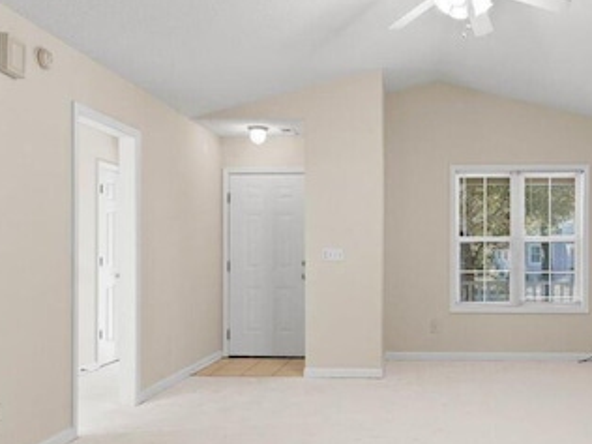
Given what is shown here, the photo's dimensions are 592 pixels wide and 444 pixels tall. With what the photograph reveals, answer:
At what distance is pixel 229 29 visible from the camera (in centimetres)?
453

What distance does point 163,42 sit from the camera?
4.56 m

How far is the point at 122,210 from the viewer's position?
5.45 m

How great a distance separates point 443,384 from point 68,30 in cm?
385

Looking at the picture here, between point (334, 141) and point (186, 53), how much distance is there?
5.82ft

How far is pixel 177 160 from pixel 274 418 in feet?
8.40

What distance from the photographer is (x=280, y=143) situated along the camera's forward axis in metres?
7.38

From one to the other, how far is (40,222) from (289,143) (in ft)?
12.1

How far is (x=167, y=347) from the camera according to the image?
234 inches

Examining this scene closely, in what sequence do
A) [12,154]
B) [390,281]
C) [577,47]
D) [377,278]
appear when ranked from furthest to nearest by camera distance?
[390,281] → [377,278] → [577,47] → [12,154]

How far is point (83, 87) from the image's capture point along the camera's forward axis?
4536 mm

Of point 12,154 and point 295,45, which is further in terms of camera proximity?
point 295,45

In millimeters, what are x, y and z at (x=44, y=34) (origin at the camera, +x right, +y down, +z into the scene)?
(-1391, -1052, 4095)

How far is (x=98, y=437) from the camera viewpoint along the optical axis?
439cm

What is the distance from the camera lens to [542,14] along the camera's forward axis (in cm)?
448

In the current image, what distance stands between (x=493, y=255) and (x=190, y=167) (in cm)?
320

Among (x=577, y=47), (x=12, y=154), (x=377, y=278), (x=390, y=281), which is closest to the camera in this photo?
(x=12, y=154)

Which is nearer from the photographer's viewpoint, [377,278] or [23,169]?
[23,169]

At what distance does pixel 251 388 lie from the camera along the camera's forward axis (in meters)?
5.76

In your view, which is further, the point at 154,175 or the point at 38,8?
the point at 154,175

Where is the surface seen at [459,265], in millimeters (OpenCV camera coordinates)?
(1732, 455, 7060)

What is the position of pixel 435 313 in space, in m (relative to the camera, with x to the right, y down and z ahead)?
(1.46, 0.95, 6.99)

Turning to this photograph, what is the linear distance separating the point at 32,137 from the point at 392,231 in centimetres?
401
